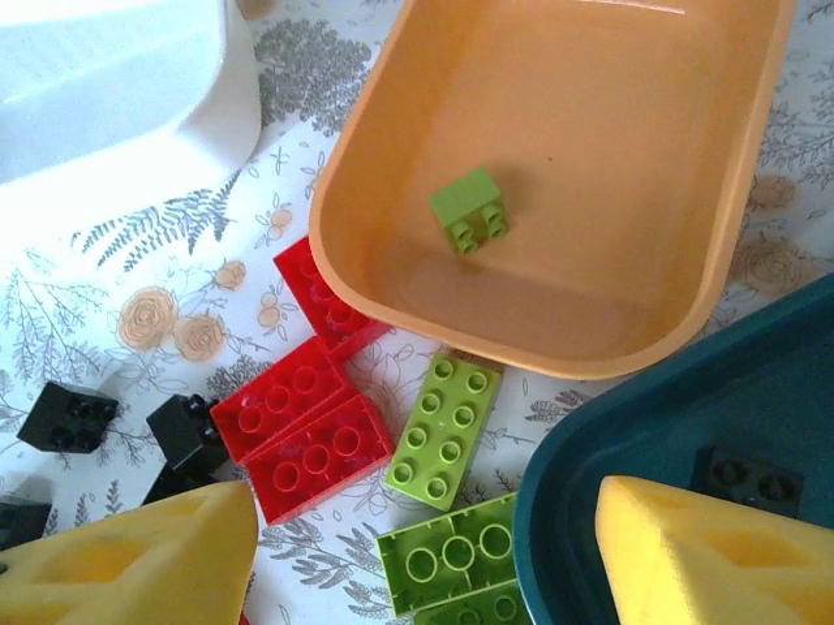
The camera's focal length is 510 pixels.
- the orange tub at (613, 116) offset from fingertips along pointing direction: 219 millimeters
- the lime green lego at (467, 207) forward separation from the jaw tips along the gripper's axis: 165 millimeters
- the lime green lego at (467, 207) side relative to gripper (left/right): right
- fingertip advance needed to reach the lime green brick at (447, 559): 73 millimeters
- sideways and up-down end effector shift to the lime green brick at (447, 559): 10 millimeters right / 105 millimeters down
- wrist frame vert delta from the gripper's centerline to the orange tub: 52 millimeters up
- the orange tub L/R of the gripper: right
